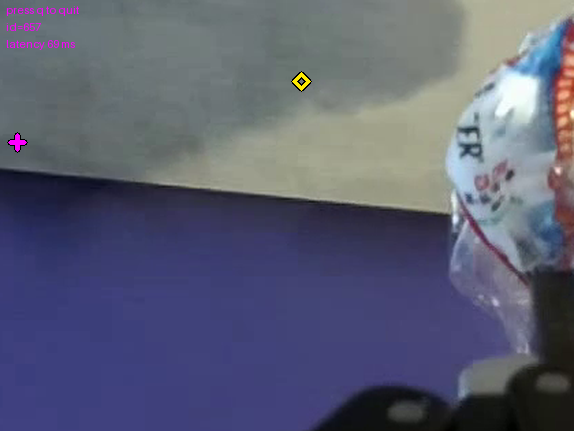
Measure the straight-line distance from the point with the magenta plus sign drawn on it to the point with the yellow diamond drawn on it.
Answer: Around 5.9 inches, point to point.
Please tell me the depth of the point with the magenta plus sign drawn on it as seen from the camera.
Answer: About 20.0 inches from the camera.
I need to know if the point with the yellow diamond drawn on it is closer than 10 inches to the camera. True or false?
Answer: false
